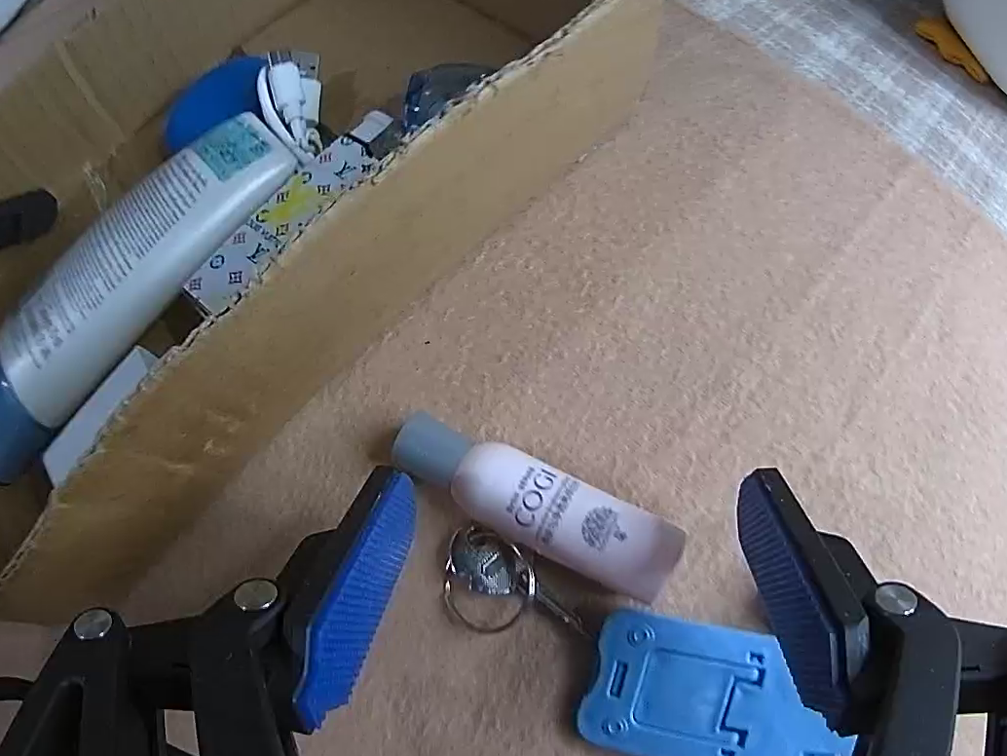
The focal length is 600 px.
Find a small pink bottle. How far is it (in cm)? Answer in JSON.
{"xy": [561, 510], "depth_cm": 12.8}
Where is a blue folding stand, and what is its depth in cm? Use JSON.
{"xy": [697, 697], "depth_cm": 11.7}
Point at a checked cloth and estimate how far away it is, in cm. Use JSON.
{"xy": [961, 110], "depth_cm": 21.3}
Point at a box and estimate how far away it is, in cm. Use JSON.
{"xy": [376, 279], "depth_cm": 13.6}
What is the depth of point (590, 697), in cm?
12.3
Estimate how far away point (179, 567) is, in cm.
13.6
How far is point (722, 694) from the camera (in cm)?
11.6
